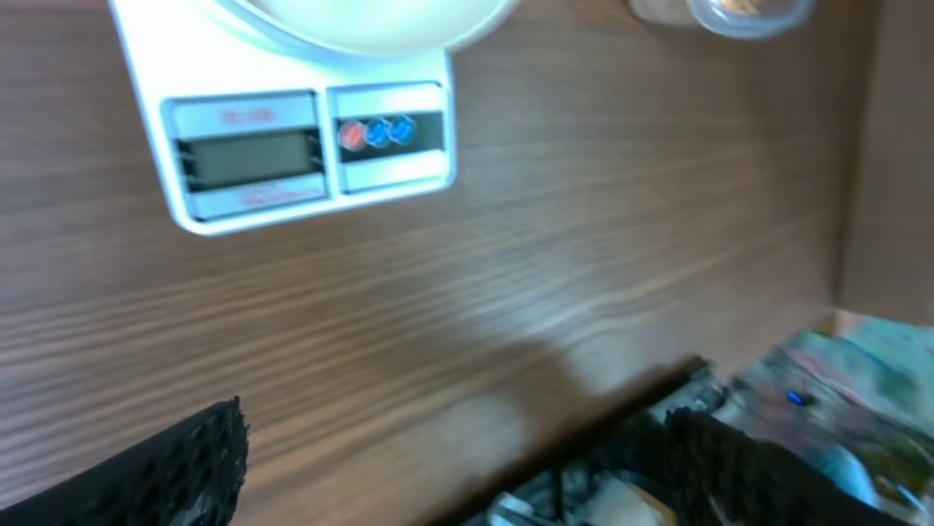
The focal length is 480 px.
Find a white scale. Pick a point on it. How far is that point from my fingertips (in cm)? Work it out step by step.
Where the fingertips would meet: at (463, 432), depth ≈ 9.5 cm
White scale: at (299, 130), depth ≈ 23.3 cm
Forward = object depth - fingertip depth = 23.3 - 9.5 = 13.8 cm
Right of the fingertips ≈ -8.2 cm
Down from the fingertips ≈ -10.0 cm
Straight-line distance = sqrt(forward^2 + right^2 + down^2) = sqrt(13.8^2 + (-8.2)^2 + (-10.0)^2) = 18.9 cm
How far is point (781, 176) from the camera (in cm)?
56.4
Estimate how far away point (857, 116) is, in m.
0.66
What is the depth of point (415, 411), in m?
0.33
